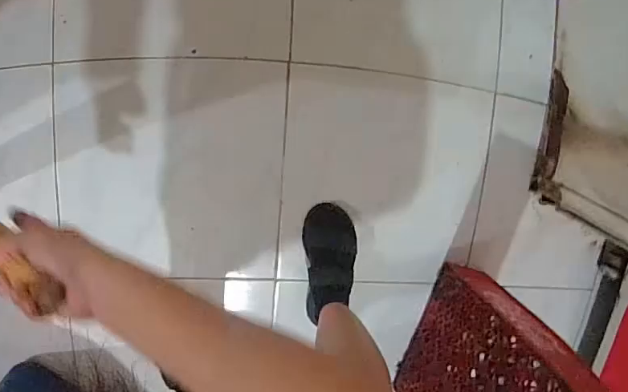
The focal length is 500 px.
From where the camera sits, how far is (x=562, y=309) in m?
1.242

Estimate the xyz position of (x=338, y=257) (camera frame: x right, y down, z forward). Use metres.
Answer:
(0.044, 0.113, 0.908)

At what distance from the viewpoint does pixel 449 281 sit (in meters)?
0.945

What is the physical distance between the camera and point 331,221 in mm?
909

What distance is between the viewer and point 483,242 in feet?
3.331

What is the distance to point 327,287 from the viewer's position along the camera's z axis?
912 millimetres

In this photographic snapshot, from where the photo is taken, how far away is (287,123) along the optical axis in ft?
2.815

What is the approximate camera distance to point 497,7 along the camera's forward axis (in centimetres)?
88.1

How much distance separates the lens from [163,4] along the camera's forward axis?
0.768m

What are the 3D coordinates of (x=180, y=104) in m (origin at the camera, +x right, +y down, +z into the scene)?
(-0.218, -0.160, 0.806)

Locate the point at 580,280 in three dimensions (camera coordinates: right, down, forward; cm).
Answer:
(65.2, 16.5, 106.2)

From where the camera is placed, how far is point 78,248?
0.956ft
